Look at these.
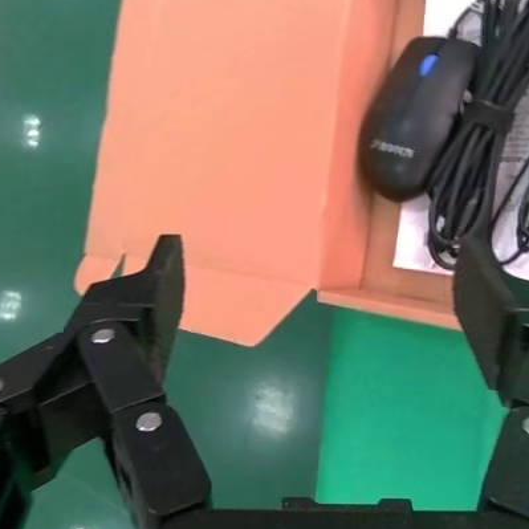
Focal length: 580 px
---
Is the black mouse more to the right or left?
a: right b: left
a
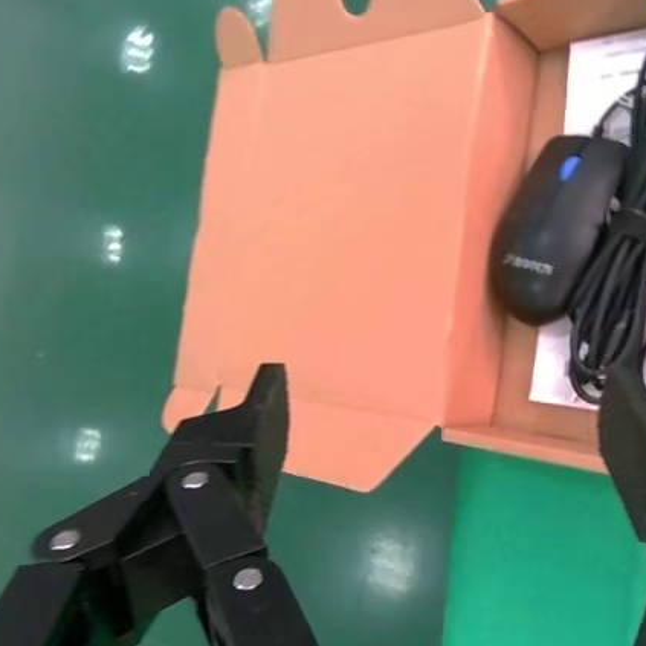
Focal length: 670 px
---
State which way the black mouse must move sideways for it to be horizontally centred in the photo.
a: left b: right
a
